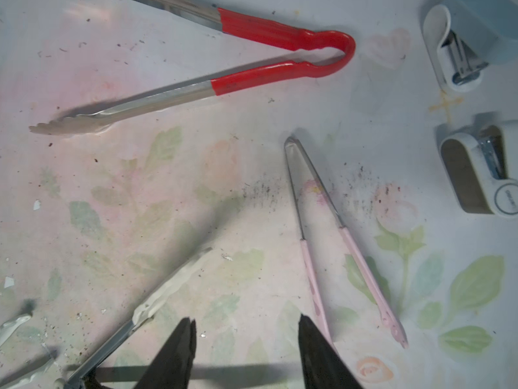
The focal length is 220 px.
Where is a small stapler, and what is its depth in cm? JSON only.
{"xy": [487, 161], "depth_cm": 16.6}
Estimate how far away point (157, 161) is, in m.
0.231
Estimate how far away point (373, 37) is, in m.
0.198
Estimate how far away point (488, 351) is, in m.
0.185
